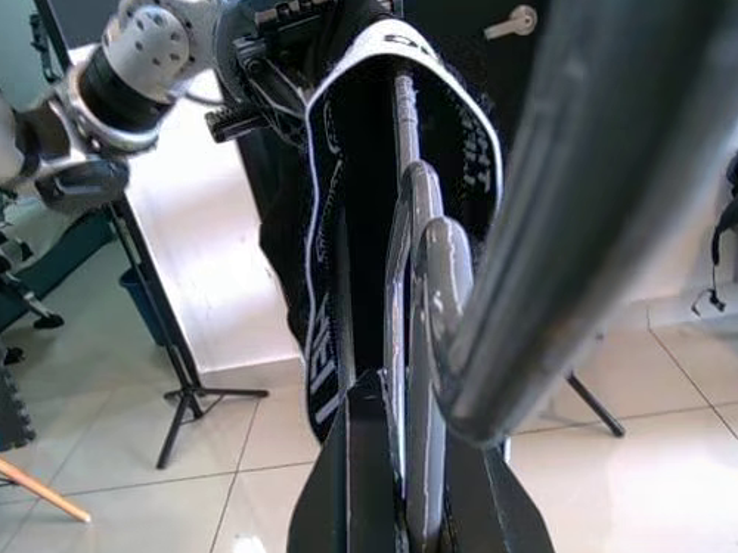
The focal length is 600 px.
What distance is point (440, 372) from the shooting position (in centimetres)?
6.6

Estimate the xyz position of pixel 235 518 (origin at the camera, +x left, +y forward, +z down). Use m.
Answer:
(0.287, 1.246, 0.518)

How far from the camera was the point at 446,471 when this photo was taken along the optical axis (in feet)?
0.240

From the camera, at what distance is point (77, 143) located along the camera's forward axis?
376 mm

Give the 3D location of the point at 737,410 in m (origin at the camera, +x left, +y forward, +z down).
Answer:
(-0.741, 1.217, 0.272)

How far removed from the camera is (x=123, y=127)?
0.377 metres

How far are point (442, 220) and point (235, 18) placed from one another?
0.239 m

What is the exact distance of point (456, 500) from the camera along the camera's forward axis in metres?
0.070

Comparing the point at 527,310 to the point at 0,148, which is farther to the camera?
the point at 0,148

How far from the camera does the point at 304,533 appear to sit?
69mm

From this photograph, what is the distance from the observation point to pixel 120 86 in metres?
0.355

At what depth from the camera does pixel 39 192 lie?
387 mm

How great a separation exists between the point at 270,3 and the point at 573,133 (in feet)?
0.788

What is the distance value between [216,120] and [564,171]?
29.0 cm

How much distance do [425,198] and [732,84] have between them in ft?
0.145

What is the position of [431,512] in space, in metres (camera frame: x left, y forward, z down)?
(-0.007, 0.069, 0.027)

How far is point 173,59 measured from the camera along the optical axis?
1.097 feet

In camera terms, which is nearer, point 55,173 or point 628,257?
point 628,257

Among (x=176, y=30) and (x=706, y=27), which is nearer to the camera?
(x=706, y=27)

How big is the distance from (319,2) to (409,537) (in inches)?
9.00

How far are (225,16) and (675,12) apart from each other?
269 mm
